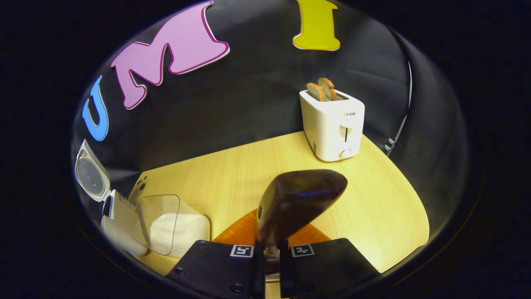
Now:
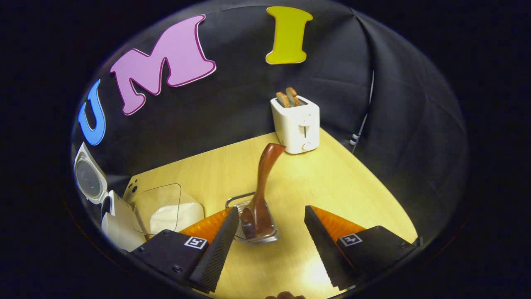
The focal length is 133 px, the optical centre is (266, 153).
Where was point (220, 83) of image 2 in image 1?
[235, 70]
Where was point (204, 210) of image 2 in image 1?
[210, 225]
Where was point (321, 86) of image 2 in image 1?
[358, 79]
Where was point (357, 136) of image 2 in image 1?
[394, 141]
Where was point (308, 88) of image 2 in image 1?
[345, 81]
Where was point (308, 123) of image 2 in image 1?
[350, 124]
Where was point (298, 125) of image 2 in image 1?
[339, 126]
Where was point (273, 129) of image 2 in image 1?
[301, 128]
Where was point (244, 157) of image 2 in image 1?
[265, 160]
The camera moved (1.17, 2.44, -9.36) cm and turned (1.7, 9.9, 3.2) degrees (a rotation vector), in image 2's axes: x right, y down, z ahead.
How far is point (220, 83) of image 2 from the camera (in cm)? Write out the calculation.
Match in image 1: (235, 70)
Lens distortion: too large to triangulate
Depth by eye ≈ 34.8 cm
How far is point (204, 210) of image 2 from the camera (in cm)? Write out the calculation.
Match in image 1: (210, 225)
Lens distortion: too large to triangulate
Depth by eye ≈ 32.3 cm
